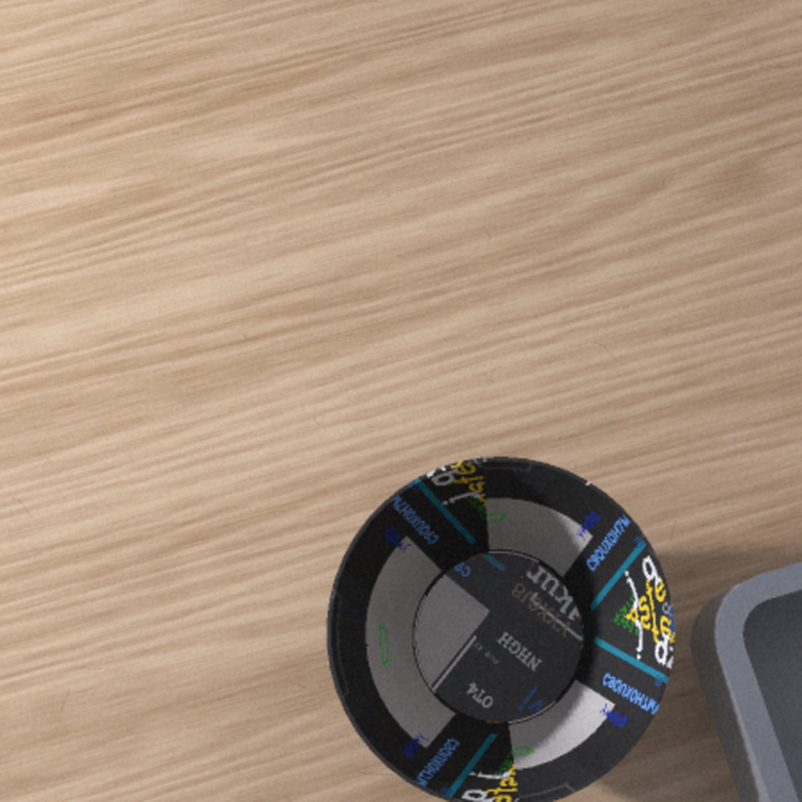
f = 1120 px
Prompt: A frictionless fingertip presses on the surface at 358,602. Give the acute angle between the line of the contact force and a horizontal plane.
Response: ~28 degrees

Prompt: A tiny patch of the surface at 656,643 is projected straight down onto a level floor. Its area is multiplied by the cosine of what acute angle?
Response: ~62 degrees

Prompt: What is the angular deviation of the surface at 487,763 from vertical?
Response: ~28 degrees

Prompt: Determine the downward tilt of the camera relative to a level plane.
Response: ~74 degrees

